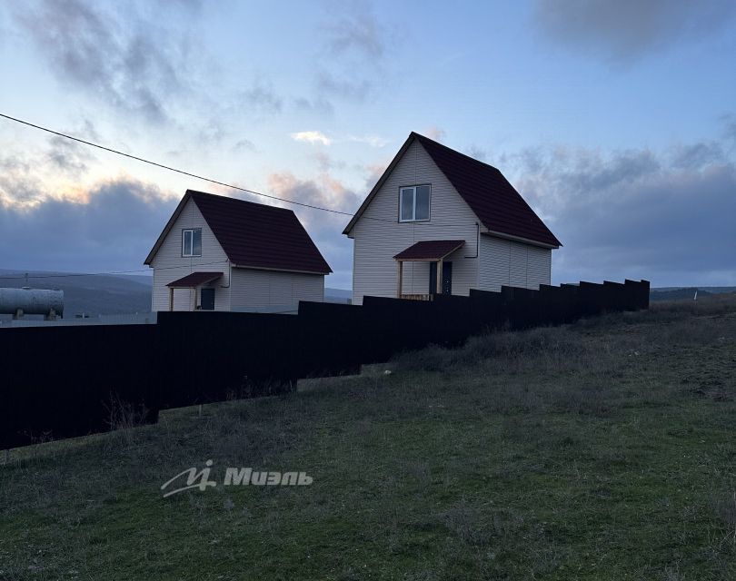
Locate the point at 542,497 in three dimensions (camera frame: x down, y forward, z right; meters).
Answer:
(1.94, 5.34, 1.64)

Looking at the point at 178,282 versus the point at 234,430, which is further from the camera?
the point at 178,282

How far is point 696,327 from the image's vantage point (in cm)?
1842

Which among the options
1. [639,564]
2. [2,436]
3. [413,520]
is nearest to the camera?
[639,564]

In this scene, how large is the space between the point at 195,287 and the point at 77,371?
2020 cm

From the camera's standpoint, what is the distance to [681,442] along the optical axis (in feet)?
22.9

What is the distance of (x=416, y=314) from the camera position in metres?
16.6

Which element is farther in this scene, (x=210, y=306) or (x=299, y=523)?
(x=210, y=306)

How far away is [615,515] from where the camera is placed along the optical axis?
4816 millimetres

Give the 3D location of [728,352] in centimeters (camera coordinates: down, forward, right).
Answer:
(153, 1404, 886)

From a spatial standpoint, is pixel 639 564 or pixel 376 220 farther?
pixel 376 220

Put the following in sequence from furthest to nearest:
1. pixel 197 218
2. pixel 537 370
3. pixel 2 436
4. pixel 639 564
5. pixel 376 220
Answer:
pixel 197 218 → pixel 376 220 → pixel 537 370 → pixel 2 436 → pixel 639 564

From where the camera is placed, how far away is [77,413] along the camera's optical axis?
28.0 feet

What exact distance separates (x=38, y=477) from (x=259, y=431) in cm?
291

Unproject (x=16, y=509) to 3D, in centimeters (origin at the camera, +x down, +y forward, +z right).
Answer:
(227, 591, -364)

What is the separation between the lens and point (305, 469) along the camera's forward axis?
677 cm

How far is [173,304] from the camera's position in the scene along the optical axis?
3112 centimetres

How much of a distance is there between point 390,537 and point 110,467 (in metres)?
4.41

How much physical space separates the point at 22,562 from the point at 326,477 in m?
2.95

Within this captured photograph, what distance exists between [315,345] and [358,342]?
1.67 m

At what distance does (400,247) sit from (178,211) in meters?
13.2

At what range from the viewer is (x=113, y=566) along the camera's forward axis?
4.48 m

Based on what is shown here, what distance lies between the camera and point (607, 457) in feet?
20.9
